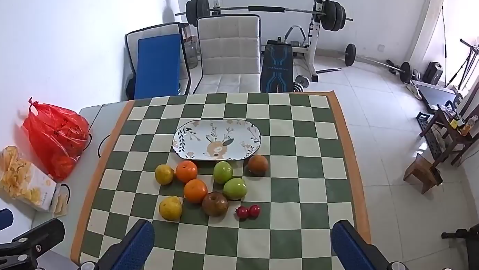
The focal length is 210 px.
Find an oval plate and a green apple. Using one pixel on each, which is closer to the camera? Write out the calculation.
Oval plate: pixel (206, 140), depth ~ 66.9 cm
Green apple: pixel (222, 169), depth ~ 55.9 cm
Depths: 55.9 < 66.9
Closer: green apple
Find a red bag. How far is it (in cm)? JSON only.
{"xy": [61, 136], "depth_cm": 56.3}
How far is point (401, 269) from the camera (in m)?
0.061
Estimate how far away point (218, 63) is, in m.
1.316
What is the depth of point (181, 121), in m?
0.732
